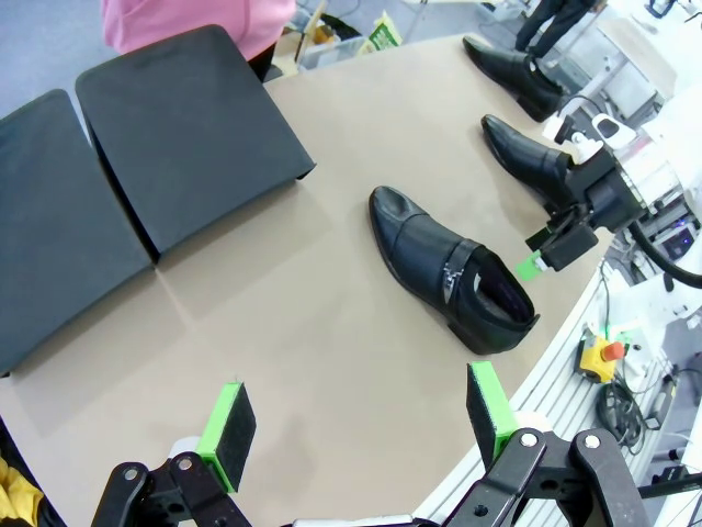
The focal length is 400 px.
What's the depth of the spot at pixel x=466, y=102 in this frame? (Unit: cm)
72.9 cm
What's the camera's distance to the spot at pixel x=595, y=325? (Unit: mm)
782 mm
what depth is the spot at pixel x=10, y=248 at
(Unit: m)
0.293 m
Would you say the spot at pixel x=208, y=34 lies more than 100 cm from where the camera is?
no
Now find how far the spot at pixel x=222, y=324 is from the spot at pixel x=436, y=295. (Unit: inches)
10.0 in
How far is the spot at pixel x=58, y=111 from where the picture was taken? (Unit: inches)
13.1 in
